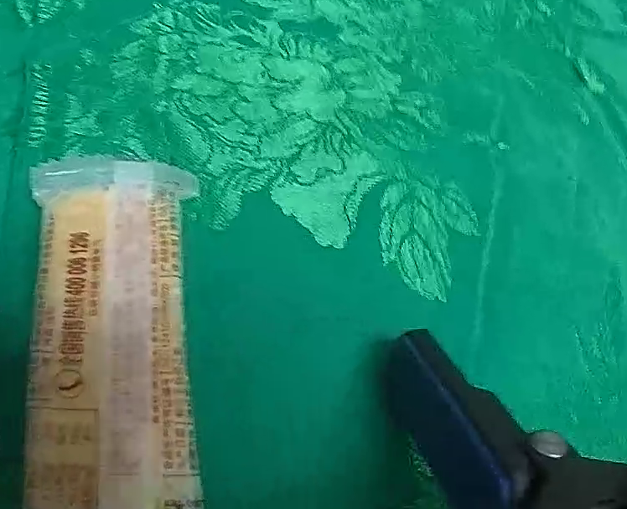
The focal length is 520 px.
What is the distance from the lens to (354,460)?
11.2 centimetres

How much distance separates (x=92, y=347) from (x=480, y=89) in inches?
6.53

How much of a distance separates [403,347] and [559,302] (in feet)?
0.21

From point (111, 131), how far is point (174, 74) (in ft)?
0.11

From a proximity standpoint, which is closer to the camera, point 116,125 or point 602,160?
point 116,125

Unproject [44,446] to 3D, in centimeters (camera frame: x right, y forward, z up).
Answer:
(-4.8, 8.4, -3.8)

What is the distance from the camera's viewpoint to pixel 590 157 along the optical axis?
0.18 meters

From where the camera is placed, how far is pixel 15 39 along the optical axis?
15.4 centimetres

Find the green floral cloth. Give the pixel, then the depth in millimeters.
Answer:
[341,116], 164 millimeters

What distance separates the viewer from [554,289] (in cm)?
14.9

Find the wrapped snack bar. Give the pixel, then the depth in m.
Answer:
(111, 384), 0.093 m

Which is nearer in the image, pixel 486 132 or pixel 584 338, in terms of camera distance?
pixel 584 338

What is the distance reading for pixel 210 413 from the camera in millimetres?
110

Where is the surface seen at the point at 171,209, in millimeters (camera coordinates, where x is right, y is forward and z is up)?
(-33, 117, 10)

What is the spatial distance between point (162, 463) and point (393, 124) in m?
0.12

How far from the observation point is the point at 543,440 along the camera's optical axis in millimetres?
79

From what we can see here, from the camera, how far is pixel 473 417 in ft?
0.29

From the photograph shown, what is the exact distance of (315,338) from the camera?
0.12 meters

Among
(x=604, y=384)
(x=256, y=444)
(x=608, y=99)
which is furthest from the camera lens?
(x=608, y=99)
